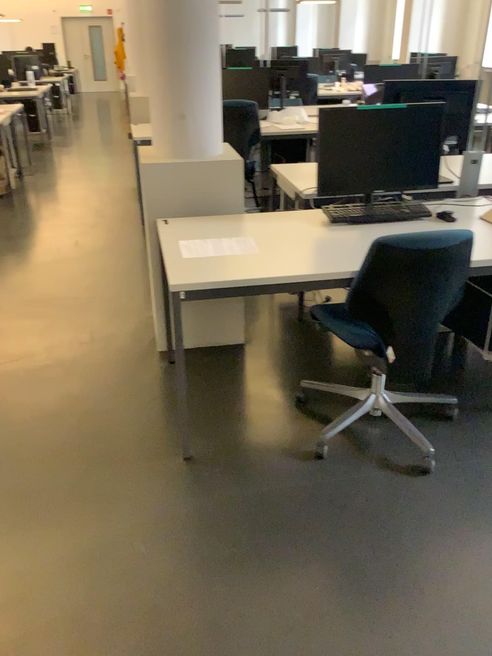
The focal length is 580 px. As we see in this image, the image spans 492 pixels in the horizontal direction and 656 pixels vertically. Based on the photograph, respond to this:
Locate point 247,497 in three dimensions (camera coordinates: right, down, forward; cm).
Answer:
(1, 60, 206)

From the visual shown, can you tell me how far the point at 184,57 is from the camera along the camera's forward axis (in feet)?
8.23

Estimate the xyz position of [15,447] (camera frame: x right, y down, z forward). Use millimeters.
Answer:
(-915, 477, 2311)

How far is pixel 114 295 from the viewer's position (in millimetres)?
3695

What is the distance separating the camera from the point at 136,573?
176cm

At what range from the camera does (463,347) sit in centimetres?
279

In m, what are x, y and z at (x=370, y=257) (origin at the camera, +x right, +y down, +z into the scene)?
(0.41, -0.24, 1.94)

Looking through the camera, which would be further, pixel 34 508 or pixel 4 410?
pixel 4 410

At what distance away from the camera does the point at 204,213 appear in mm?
2703

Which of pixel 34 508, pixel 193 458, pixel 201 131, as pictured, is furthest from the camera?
pixel 201 131

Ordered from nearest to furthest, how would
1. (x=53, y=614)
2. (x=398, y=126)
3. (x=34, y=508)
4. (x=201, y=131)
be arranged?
(x=53, y=614) < (x=34, y=508) < (x=398, y=126) < (x=201, y=131)

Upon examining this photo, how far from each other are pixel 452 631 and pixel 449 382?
4.05 ft

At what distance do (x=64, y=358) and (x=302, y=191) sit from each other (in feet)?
5.26

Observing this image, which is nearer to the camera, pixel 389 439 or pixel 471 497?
pixel 471 497

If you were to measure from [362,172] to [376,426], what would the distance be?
108 centimetres

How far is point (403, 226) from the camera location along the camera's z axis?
2447mm

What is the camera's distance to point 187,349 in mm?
2958

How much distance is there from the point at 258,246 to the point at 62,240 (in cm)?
287

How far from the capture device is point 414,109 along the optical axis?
255 centimetres

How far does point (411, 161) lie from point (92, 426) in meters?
1.78

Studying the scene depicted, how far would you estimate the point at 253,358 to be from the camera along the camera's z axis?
9.63 feet

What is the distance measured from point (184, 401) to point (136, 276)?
1.60 meters

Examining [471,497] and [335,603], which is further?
[471,497]
